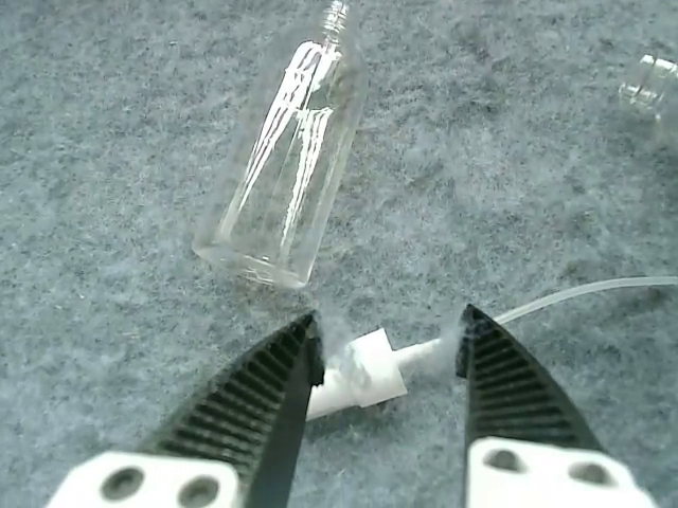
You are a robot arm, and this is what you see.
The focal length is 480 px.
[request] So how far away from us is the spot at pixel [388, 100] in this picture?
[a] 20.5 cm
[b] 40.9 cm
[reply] a
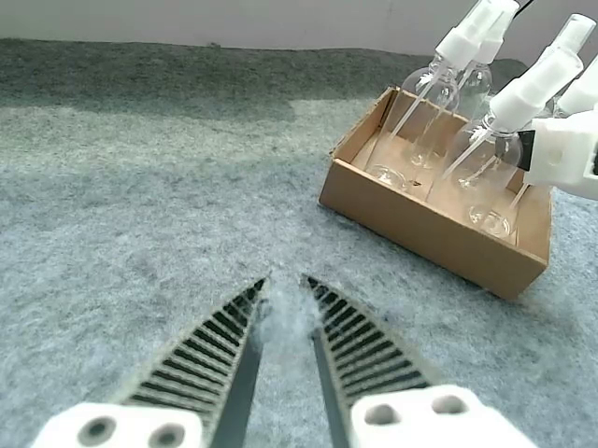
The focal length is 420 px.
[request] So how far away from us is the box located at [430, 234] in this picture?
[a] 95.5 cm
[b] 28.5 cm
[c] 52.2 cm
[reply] b
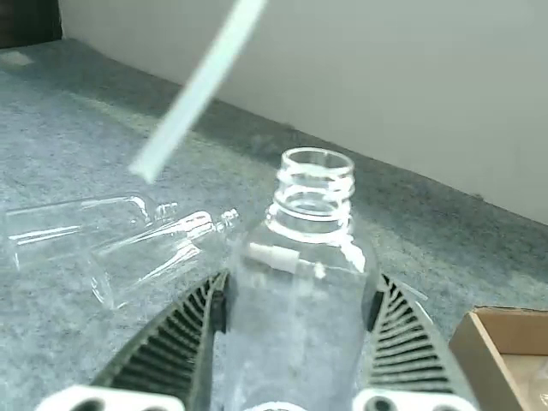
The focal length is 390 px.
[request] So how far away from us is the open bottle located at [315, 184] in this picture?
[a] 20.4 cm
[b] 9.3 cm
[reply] b
